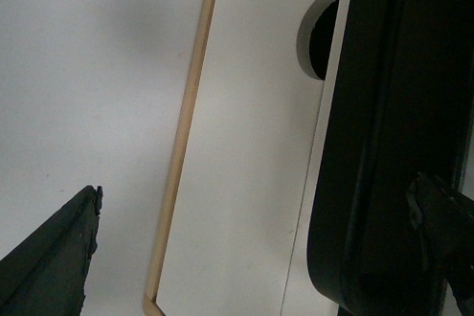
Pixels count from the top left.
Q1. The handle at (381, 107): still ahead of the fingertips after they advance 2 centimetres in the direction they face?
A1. No.

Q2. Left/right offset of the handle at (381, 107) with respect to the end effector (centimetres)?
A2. 3.6 to the right

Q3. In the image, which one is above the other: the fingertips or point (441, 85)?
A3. Point (441, 85).

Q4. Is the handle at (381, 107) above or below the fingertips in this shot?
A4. Above.

